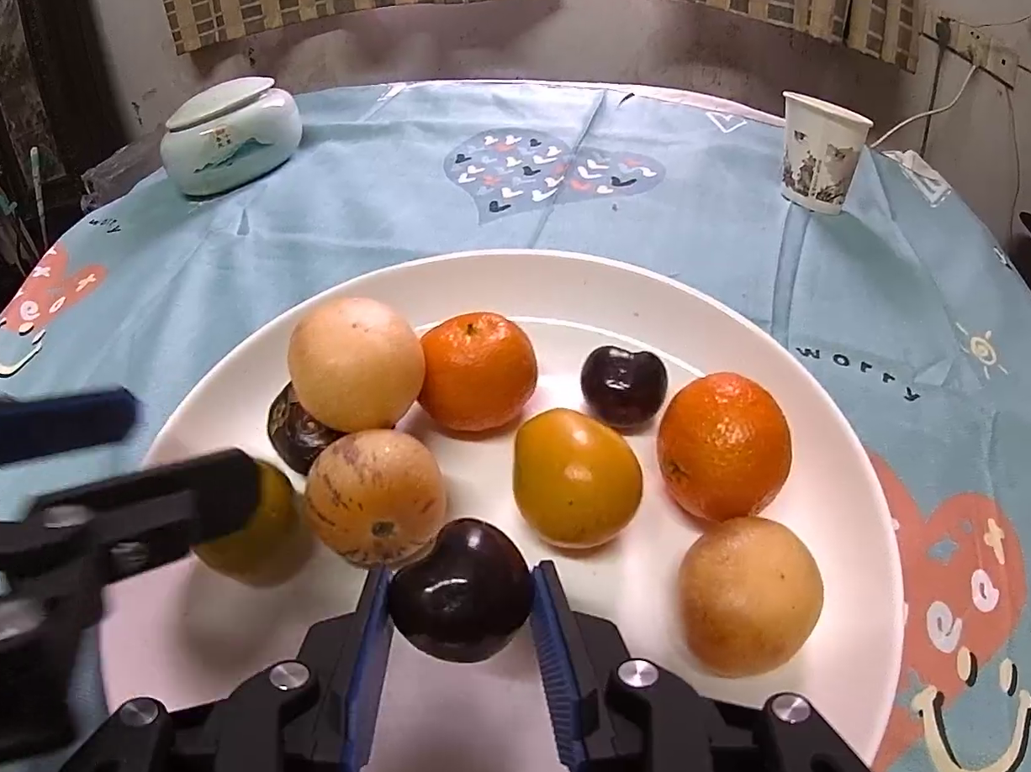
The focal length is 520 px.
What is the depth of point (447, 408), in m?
0.177
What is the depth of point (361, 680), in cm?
8.0
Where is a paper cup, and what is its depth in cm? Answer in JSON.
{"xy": [824, 135], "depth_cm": 24.5}
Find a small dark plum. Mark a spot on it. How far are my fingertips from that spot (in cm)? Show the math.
Where the fingertips would meet: at (469, 590), depth ≈ 12.9 cm
Small dark plum: at (460, 601), depth ≈ 10.5 cm
Forward = object depth − fingertip depth = 10.5 − 12.9 = -2.4 cm
Right of the fingertips ≈ -0.2 cm
Down from the fingertips ≈ -0.4 cm
Total distance = √(forward² + right² + down²) = √((-2.4)² + (-0.2)² + (-0.4)²) = 2.4 cm
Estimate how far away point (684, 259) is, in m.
0.259
